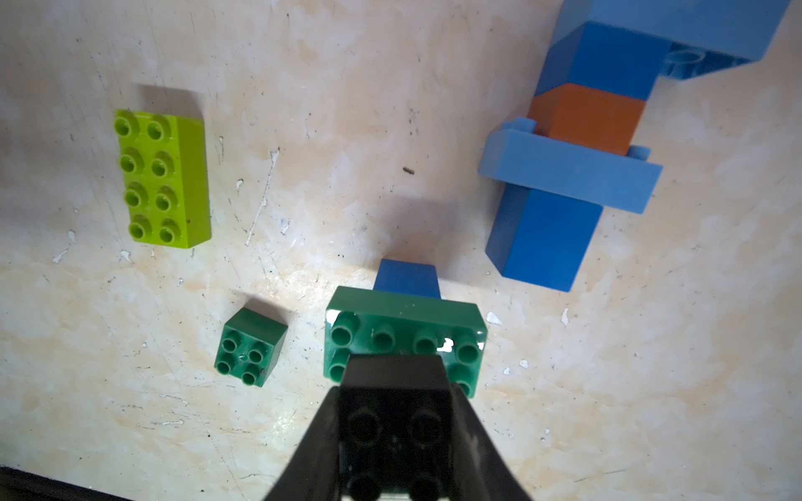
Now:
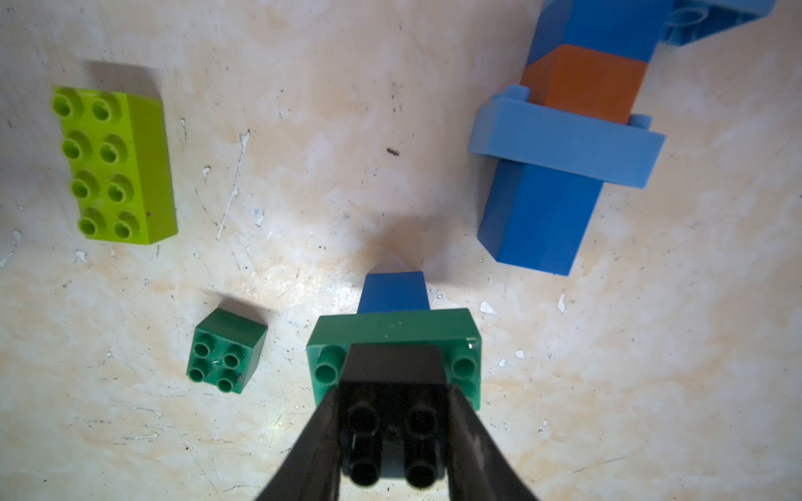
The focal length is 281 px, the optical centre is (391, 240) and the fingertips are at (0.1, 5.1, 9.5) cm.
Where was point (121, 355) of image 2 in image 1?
[155, 346]
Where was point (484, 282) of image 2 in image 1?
[491, 293]
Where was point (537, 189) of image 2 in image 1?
[541, 211]
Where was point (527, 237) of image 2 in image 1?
[532, 255]
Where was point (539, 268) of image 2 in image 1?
[542, 284]
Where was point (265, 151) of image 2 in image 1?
[292, 167]
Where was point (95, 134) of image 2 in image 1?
[147, 151]
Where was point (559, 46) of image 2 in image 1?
[563, 85]
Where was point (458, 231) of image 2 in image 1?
[468, 245]
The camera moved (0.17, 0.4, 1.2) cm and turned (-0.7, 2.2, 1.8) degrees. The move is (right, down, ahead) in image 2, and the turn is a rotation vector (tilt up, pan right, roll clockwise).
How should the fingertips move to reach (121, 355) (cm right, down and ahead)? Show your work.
In image 1: (155, 346)
Lens distortion: small
Without the rotation = (155, 346) rotated by (0.7, -2.2, -1.8) degrees = (141, 353)
Disparity in x = 141 - 121 = 20 px
Pixels from centre = 141 - 391 = -250 px
Depth = (focal length × move right - pixels from centre × move ahead) / disparity = (281 × 0.17 - (-250) × 1.2) / 20 = (47.77 - (-300)) / 20 = 347.77 / 20 = 17.4 cm
Right of the camera ≈ -16.8 cm
Down from the camera ≈ 6.7 cm
Offset = (right, down, depth) - fingertips = (-16.8, 6.7, 17.4) - (0.1, 5.1, 9.5) = (-16.9, 1.6, 7.9) cm
Between the fingers? no
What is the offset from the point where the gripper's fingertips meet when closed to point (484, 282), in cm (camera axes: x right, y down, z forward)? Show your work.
In image 1: (491, 293)
Lens distortion: small
Without the rotation = (491, 293) rotated by (0.7, -2.2, -1.8) degrees = (480, 286)
Disparity in x = 480 - 484 = -4 px, too small to triangulate
Estimated depth ≈ 15.6 cm
Right of the camera ≈ 5.2 cm
Down from the camera ≈ 2.1 cm
Offset = (right, down, depth) - fingertips = (5.2, 2.1, 15.6) - (0.1, 5.1, 9.5) = (5.1, -3.0, 6.1) cm
Between the fingers? no
